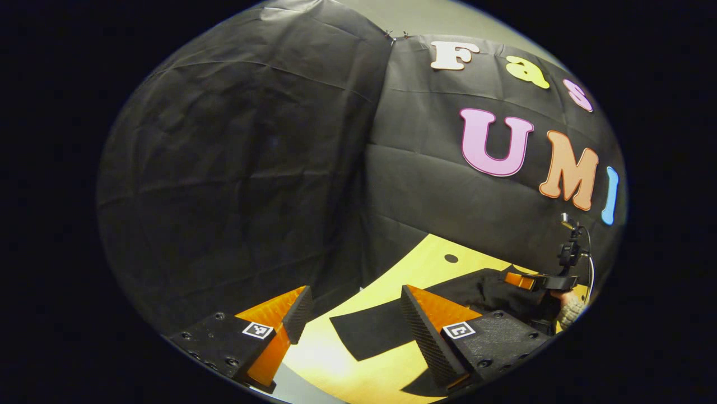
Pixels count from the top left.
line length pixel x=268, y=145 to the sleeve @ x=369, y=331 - 56.1 cm
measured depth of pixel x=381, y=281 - 38.8 cm
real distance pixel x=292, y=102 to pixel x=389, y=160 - 49.8 cm
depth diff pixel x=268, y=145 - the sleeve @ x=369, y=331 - 19.0 cm
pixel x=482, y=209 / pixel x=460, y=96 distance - 55.0 cm
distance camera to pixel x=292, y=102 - 43.3 cm
